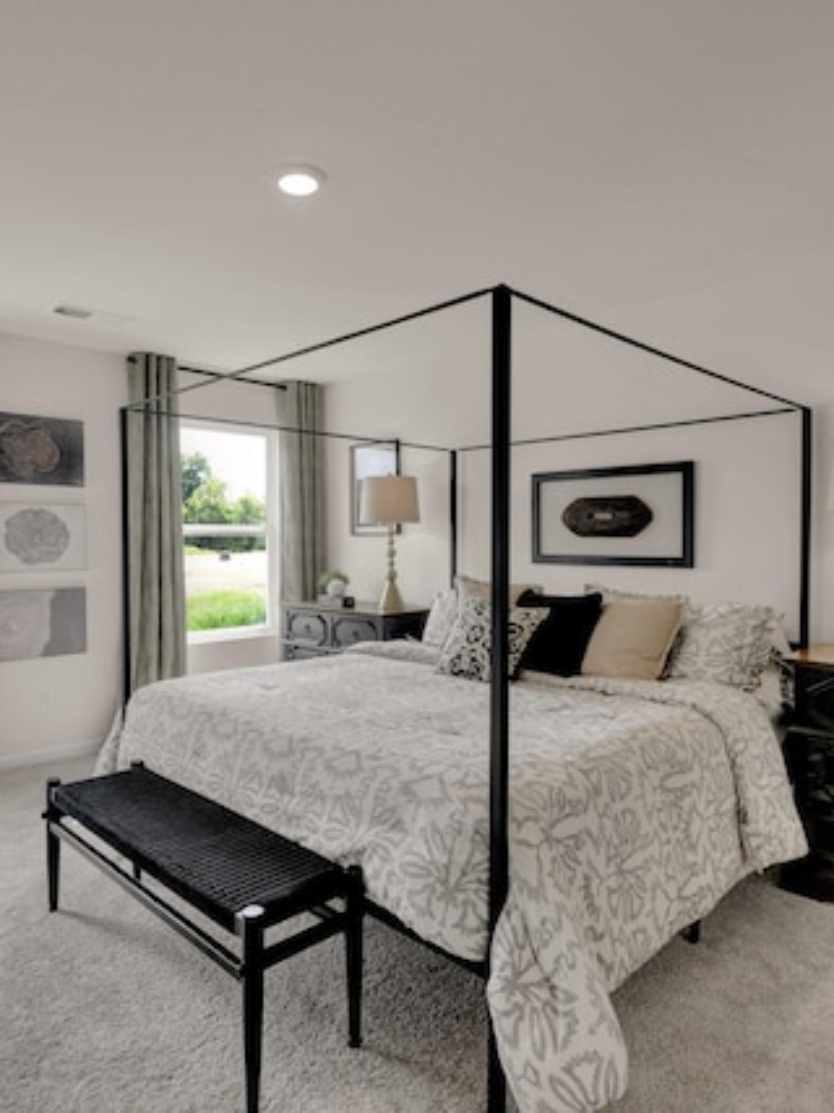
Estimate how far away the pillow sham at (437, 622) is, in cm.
385.7
